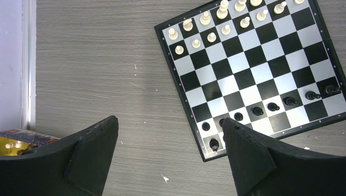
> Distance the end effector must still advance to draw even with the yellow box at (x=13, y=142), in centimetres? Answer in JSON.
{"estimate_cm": 9.5}
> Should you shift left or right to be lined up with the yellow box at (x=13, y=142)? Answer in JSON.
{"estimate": "left"}
